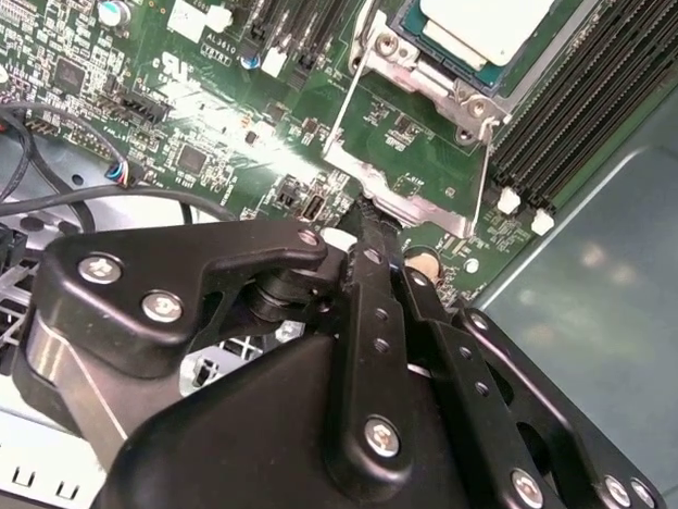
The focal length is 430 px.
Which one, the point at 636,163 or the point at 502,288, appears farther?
the point at 502,288

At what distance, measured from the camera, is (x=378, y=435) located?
6.3 centimetres

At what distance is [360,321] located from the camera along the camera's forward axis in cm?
8.7

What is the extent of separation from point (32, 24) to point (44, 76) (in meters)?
0.020

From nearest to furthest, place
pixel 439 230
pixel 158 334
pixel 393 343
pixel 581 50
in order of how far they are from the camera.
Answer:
1. pixel 158 334
2. pixel 393 343
3. pixel 581 50
4. pixel 439 230

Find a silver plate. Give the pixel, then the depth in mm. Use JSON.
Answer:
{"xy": [401, 197], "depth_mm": 201}

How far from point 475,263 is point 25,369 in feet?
0.643

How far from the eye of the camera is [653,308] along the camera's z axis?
222 millimetres

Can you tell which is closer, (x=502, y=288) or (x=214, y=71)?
(x=214, y=71)

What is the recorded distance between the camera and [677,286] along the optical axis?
0.677ft

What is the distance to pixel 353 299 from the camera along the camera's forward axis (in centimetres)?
9.6

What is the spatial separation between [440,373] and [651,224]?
130mm

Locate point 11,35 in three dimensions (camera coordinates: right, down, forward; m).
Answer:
(-0.132, -0.088, 0.172)

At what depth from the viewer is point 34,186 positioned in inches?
8.61

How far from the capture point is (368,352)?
7.9cm

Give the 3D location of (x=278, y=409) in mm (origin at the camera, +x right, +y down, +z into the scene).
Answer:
(-9, 24, 66)

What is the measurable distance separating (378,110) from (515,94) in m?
0.057

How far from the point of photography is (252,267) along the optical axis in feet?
0.322

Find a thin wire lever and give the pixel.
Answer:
[484, 178]
